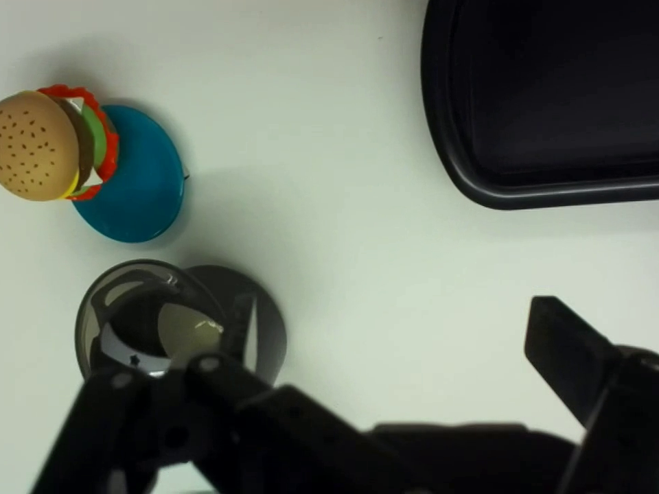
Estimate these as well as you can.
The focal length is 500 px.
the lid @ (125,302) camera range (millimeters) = 290
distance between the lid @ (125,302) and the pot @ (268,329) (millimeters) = 106
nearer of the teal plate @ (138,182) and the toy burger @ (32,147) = toy burger
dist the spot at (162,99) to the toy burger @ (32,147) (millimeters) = 89
